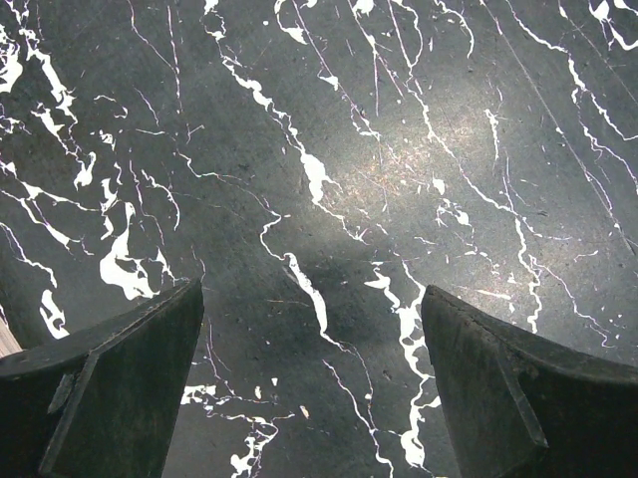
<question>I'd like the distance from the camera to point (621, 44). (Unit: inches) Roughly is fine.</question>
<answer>8</answer>
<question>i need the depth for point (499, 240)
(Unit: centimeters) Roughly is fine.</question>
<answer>21</answer>
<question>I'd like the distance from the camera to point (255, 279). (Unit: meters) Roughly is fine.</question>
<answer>0.22</answer>
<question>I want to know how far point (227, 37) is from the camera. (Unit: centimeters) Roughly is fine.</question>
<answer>22</answer>
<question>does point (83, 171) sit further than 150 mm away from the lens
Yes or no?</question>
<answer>yes</answer>
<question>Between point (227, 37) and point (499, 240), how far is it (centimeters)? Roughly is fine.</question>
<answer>19</answer>
